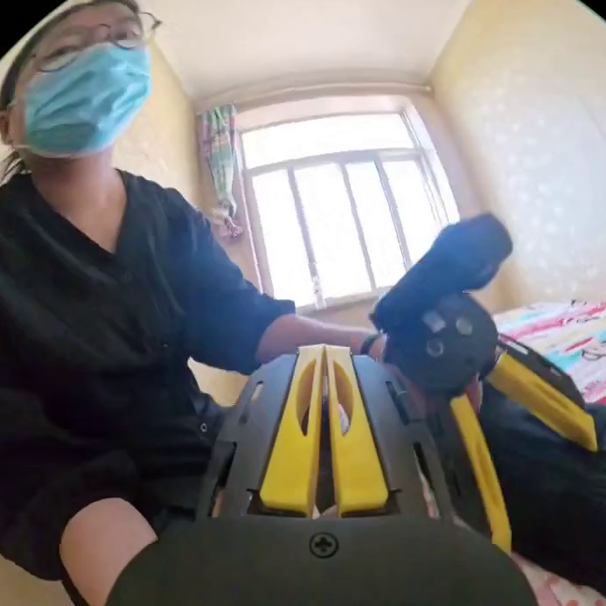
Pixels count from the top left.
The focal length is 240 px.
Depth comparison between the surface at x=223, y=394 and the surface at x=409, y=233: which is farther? the surface at x=409, y=233
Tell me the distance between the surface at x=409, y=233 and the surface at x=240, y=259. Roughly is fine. 1.9 meters
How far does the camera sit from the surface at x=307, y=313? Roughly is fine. 2.4 meters
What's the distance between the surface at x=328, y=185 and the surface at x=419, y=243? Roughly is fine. 1.2 meters
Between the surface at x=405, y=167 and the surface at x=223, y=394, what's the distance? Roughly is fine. 3.2 meters
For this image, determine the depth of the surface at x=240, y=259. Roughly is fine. 2.4 meters
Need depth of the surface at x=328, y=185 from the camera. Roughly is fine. 2.7 meters
